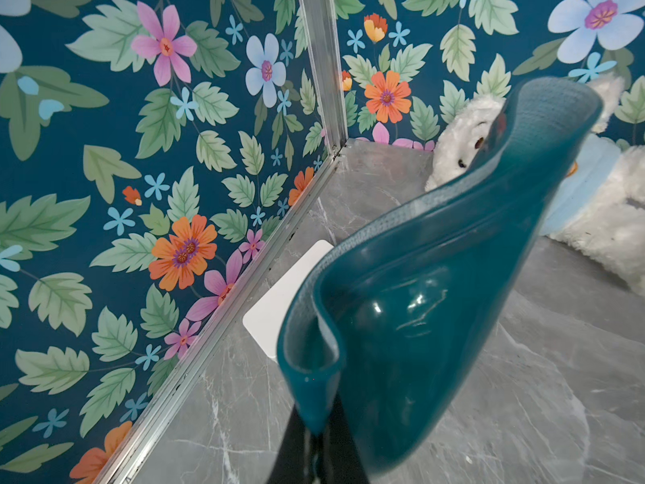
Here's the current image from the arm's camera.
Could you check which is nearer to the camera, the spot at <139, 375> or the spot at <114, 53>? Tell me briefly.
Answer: The nearer one is the spot at <114, 53>.
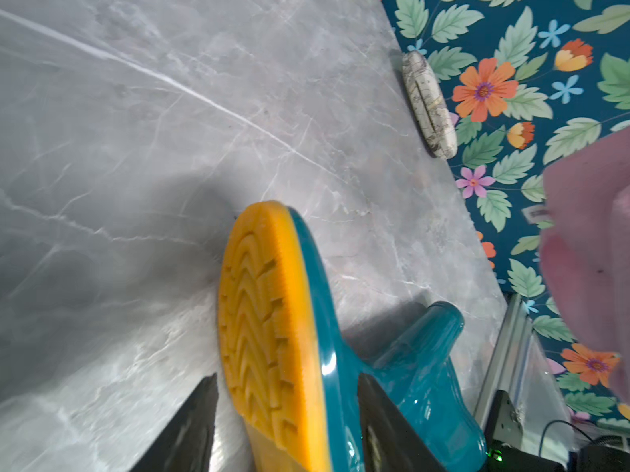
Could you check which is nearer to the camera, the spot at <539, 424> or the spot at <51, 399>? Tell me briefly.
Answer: The nearer one is the spot at <51, 399>.
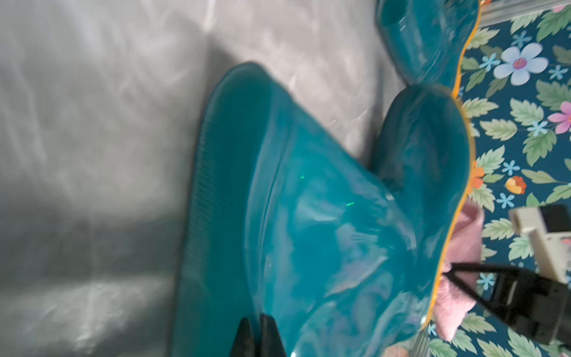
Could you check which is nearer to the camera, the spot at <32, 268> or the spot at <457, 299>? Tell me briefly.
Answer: The nearer one is the spot at <32, 268>.
